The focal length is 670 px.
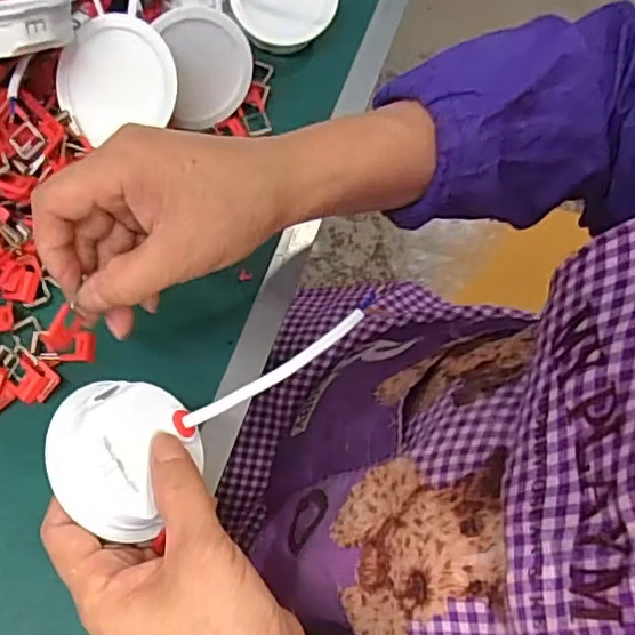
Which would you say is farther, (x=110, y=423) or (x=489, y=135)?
(x=489, y=135)

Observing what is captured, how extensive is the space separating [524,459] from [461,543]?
0.063m

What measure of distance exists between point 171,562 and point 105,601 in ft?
0.100

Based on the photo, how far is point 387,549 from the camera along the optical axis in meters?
0.352

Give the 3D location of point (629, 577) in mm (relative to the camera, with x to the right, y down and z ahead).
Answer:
(95, 83, 218)

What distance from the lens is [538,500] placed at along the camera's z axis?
0.872 ft

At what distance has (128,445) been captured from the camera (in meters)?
0.264

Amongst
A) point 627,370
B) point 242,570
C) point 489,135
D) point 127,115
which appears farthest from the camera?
point 127,115

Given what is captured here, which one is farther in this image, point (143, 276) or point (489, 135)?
point (489, 135)

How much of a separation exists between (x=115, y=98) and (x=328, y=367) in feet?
0.799

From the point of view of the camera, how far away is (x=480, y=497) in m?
0.324

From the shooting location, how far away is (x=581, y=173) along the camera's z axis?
0.377 meters

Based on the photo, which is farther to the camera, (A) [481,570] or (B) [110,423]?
(A) [481,570]

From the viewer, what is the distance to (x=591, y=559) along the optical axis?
0.235 meters

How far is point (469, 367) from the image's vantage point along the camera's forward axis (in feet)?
1.330

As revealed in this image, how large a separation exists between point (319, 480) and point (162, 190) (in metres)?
0.221

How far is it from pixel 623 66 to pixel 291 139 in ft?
0.528

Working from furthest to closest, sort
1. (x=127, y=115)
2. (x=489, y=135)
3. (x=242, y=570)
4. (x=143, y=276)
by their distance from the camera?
(x=127, y=115) → (x=489, y=135) → (x=143, y=276) → (x=242, y=570)

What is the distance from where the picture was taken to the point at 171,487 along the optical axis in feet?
0.827

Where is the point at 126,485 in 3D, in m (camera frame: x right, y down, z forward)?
(-0.079, 0.070, 0.257)

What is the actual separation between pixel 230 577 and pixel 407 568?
130 millimetres

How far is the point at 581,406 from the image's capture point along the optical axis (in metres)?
0.269

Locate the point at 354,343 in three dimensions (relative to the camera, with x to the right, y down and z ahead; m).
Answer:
(0.023, 0.025, 0.526)
